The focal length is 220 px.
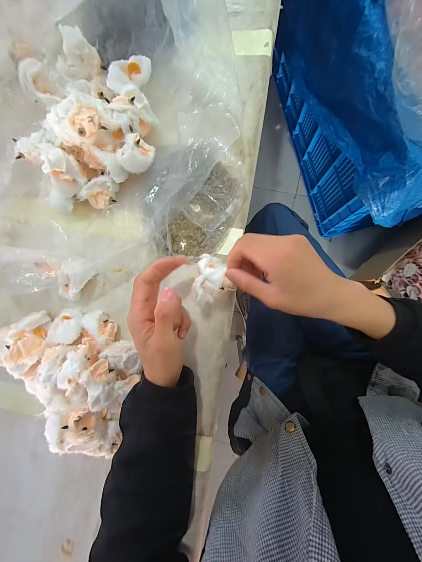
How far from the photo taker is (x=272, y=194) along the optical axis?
102.4cm

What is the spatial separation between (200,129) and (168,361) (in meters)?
0.362

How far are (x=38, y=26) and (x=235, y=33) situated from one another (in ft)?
1.066

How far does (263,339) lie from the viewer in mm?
479

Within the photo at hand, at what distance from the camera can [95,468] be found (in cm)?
32.7

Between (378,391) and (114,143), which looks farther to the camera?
(378,391)

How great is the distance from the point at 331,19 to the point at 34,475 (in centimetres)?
120.6

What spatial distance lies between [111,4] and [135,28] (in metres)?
0.042

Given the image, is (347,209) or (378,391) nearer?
(378,391)

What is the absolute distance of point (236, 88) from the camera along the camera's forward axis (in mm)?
271

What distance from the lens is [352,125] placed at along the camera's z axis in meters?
0.613

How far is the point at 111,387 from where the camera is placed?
28.7 cm

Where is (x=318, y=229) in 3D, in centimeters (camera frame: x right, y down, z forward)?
(48.7, -23.6, 97.8)

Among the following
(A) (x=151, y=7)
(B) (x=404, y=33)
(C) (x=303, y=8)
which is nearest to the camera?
(A) (x=151, y=7)

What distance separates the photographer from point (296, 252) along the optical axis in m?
0.213

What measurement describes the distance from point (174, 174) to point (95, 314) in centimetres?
23.1

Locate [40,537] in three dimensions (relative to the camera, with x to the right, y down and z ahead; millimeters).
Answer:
(-262, 395, 331)

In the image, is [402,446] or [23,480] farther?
[23,480]

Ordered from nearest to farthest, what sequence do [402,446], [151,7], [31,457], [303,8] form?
[402,446]
[151,7]
[31,457]
[303,8]

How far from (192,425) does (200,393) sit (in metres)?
0.042

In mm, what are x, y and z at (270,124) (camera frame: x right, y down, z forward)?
(288, -759, 1043)

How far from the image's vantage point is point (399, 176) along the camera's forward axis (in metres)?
0.521

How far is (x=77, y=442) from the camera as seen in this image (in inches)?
10.43
